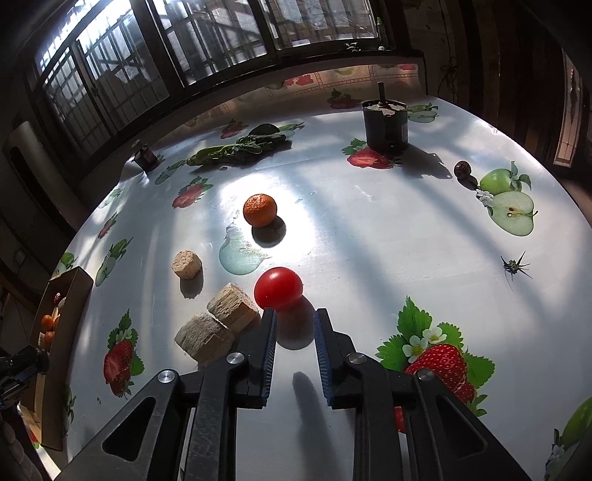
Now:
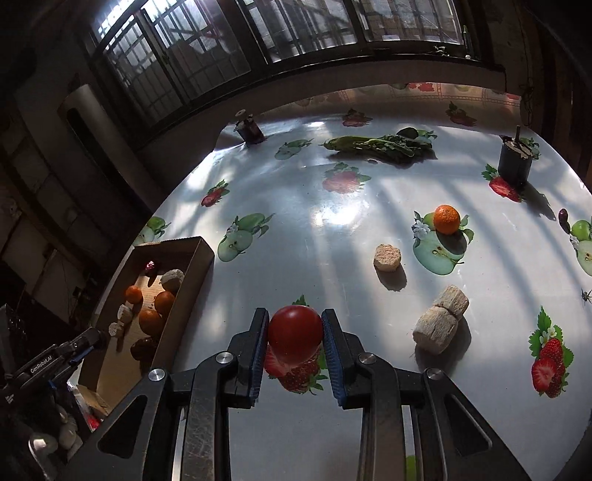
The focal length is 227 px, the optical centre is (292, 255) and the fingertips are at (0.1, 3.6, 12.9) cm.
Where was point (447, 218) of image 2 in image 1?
[250, 208]
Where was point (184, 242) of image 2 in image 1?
[71, 272]
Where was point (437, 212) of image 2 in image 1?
[245, 204]
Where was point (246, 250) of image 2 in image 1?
[109, 274]
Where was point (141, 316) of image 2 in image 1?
[46, 339]
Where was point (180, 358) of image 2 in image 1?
[69, 371]
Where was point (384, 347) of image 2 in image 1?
[171, 356]
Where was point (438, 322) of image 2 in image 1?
[190, 330]
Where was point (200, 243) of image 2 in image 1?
[78, 272]
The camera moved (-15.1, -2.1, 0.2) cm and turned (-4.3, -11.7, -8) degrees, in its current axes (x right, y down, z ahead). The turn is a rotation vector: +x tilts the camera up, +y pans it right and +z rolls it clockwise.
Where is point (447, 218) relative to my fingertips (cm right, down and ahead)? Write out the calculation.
In image 1: (250, 208)
Lens distortion: too large to triangulate
Estimated depth ~ 19.6 cm
Right of the camera ~ 16.2 cm
Down from the camera ~ -3.9 cm
Offset = (right, down, depth) - fingertips = (16.2, -3.9, 19.6) - (0.1, 3.6, 12.9) = (16.1, -7.5, 6.7) cm
Between the fingers? no
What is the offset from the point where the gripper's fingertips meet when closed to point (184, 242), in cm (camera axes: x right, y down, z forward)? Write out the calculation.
In image 1: (71, 272)
Lens distortion: too large to triangulate
Estimated depth ~ 31.0 cm
Right of the camera ~ -16.0 cm
Down from the camera ~ -2.0 cm
Offset = (right, down, depth) - fingertips = (-16.0, -2.0, 31.0) - (0.1, 3.6, 12.9) = (-16.1, -5.6, 18.1) cm
Between the fingers? no
